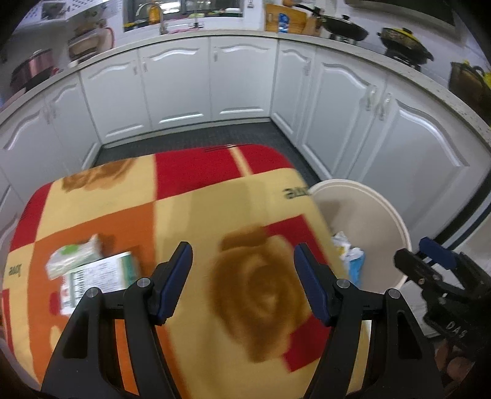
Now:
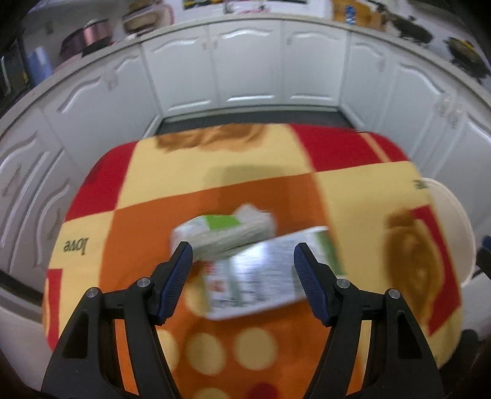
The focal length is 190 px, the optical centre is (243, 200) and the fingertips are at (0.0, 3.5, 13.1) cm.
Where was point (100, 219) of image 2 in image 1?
[27, 249]
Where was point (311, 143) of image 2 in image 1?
[166, 171]
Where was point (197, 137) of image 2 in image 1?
[85, 178]
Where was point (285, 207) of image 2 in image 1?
[125, 235]
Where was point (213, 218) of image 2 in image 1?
[69, 246]
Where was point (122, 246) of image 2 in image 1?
[37, 268]
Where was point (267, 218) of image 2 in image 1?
[93, 245]
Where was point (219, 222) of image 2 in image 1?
[69, 250]
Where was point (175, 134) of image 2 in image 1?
[74, 175]
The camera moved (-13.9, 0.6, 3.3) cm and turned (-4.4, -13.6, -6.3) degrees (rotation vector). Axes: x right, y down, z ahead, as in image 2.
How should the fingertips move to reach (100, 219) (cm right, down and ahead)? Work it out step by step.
Same point in image 1: (27, 249)
Lens distortion: too large to triangulate
Estimated depth: about 19.6 cm
Right of the camera: about -18.9 cm
Down from the camera: about 2.5 cm
Offset = (right, down, depth) - fingertips = (-18.9, 2.5, 19.6) - (0.0, 3.5, 13.1) = (-18.9, -1.0, 6.5) cm
Between the fingers? no
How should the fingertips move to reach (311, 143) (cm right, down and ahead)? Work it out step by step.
Same point in image 1: (166, 171)
Lens distortion: too large to triangulate
Estimated depth: about 24.5 cm
Right of the camera: about 9.6 cm
Down from the camera: about -7.9 cm
Offset = (right, down, depth) - fingertips = (9.6, -7.9, 24.5) - (0.0, 3.5, 13.1) = (9.6, -11.4, 11.4) cm
Between the fingers? no
